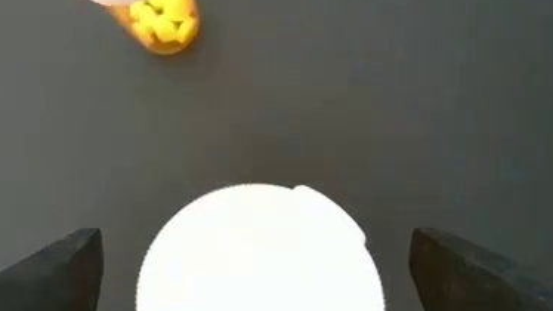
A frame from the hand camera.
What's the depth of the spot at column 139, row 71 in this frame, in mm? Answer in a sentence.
The spot at column 139, row 71 lies at roughly 152 mm from the camera.

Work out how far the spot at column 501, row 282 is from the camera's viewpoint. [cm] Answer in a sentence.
In this image, the depth of the spot at column 501, row 282 is roughly 8.1 cm.

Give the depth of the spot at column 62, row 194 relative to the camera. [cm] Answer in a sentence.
The range from the camera to the spot at column 62, row 194 is 14.9 cm.

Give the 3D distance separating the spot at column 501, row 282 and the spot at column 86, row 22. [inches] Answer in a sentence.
The distance separating the spot at column 501, row 282 and the spot at column 86, row 22 is roughly 5.3 in.

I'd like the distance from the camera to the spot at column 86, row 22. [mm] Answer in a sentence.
The spot at column 86, row 22 appears at a camera distance of 151 mm.

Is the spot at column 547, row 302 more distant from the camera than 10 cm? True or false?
False

